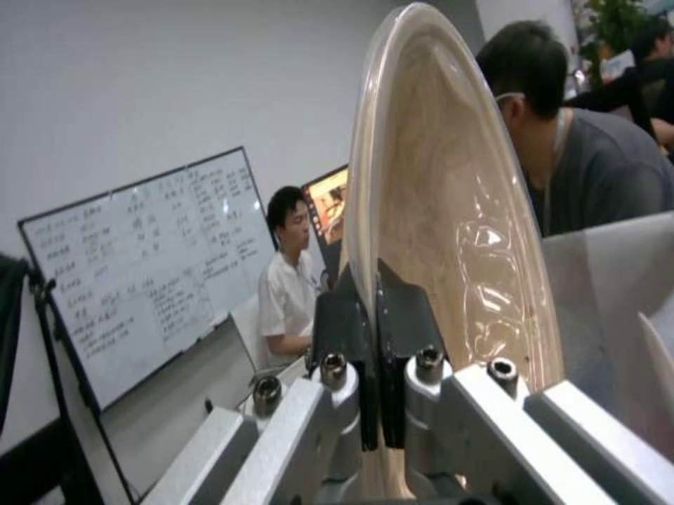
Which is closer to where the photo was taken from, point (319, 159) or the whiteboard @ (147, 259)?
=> whiteboard @ (147, 259)
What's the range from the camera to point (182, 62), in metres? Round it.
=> 2.6
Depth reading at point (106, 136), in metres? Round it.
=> 2.1
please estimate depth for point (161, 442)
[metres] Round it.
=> 2.3
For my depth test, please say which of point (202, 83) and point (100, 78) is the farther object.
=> point (202, 83)
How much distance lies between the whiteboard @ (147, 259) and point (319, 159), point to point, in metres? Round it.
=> 1.8
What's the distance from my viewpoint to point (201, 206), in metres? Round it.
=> 2.5
